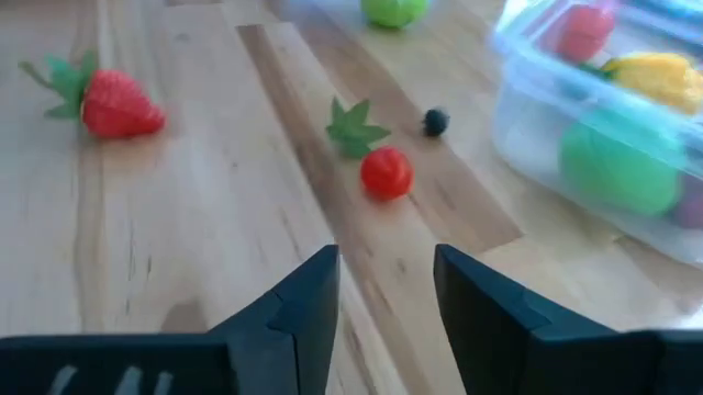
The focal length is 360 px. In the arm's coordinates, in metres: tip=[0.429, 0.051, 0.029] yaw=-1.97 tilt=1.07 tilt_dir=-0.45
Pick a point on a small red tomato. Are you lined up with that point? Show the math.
Small red tomato: pixel (387, 169)
Where the gripper would land, going straight down: (372, 314)
Offset right in the picture ≈ 0.006 m
Offset up in the picture ≈ 0.062 m
Picture right, in the arm's axes = (cos(yaw), sin(yaw)) = (cos(-1.97), sin(-1.97)) = (-0.389, -0.921)
Picture up, in the arm's axes = (-sin(yaw), cos(yaw)) = (0.921, -0.389)
Move = offset right * picture right + offset up * picture up = 0.006 * (-0.389, -0.921) + 0.062 * (0.921, -0.389) = (0.055, -0.030) m
New position = tip + move = (0.429, 0.051) + (0.055, -0.030) = (0.484, 0.021) m
Length of the move = sqrt(0.055^2 + (-0.030)^2) = 0.063 m
Lined up (within 0.02 m)? 0.063 >= 0.02, so no
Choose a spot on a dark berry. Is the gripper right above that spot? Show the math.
Dark berry: pixel (435, 116)
Where the gripper would land, going straight down: (372, 314)
Offset right in the picture ≈ 0.038 m
Offset up in the picture ≈ 0.113 m
Picture right, in the arm's axes = (cos(yaw), sin(yaw)) = (cos(-1.97), sin(-1.97)) = (-0.389, -0.921)
Picture up, in the arm's axes = (-sin(yaw), cos(yaw)) = (0.921, -0.389)
Move = offset right * picture right + offset up * picture up = 0.038 * (-0.389, -0.921) + 0.113 * (0.921, -0.389) = (0.089, -0.079) m
New position = tip + move = (0.429, 0.051) + (0.089, -0.079) = (0.518, -0.028) m
Length of the move = sqrt(0.089^2 + (-0.079)^2) = 0.119 m
Lined up (within 0.02 m)? 0.119 >= 0.02, so no
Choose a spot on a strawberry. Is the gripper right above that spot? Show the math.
Strawberry: pixel (105, 99)
Where the gripper would land, going straight down: (372, 314)
Offset right in the picture ≈ -0.125 m
Offset up in the picture ≈ 0.084 m
Picture right, in the arm's axes = (cos(yaw), sin(yaw)) = (cos(-1.97), sin(-1.97)) = (-0.389, -0.921)
Picture up, in the arm's axes = (-sin(yaw), cos(yaw)) = (0.921, -0.389)
Move = offset right * picture right + offset up * picture up = -0.125 * (-0.389, -0.921) + 0.084 * (0.921, -0.389) = (0.126, 0.082) m
New position = tip + move = (0.429, 0.051) + (0.126, 0.082) = (0.555, 0.133) m
Length of the move = sqrt(0.126^2 + 0.082^2) = 0.150 m
Lined up (within 0.02 m)? 0.150 >= 0.02, so no
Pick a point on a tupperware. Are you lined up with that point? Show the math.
Tupperware: pixel (604, 142)
Where the gripper would land, going straight down: (372, 314)
Offset right in the picture ≈ 0.100 m
Offset up in the picture ≈ 0.065 m
Picture right, in the arm's axes = (cos(yaw), sin(yaw)) = (cos(-1.97), sin(-1.97)) = (-0.389, -0.921)
Picture up, in the arm's axes = (-sin(yaw), cos(yaw)) = (0.921, -0.389)
Move = offset right * picture right + offset up * picture up = 0.100 * (-0.389, -0.921) + 0.065 * (0.921, -0.389) = (0.021, -0.117) m
New position = tip + move = (0.429, 0.051) + (0.021, -0.117) = (0.450, -0.066) m
Length of the move = sqrt(0.021^2 + (-0.117)^2) = 0.119 m
Lined up (within 0.02 m)? 0.119 >= 0.02, so no
